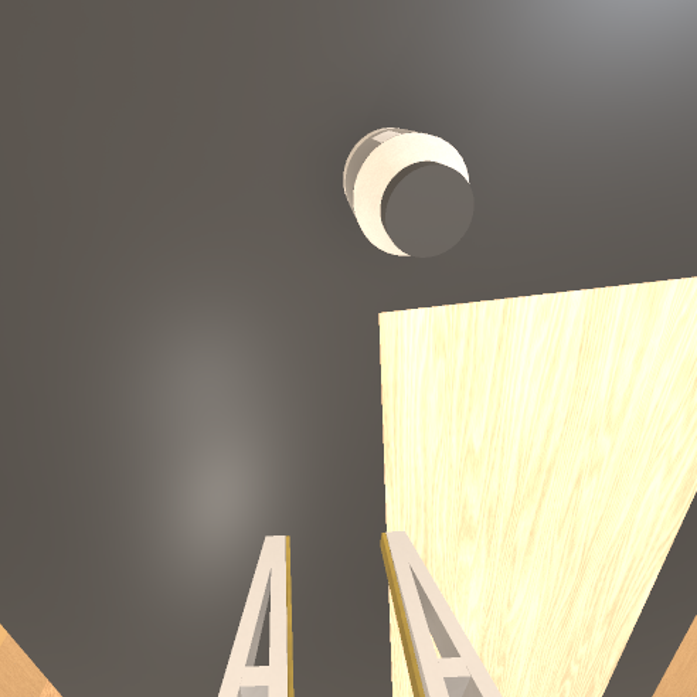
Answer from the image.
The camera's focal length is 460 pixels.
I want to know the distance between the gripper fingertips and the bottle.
That's about 11.6 centimeters.
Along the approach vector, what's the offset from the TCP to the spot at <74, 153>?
20.4 centimeters from the fingertips.
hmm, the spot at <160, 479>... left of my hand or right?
Left.
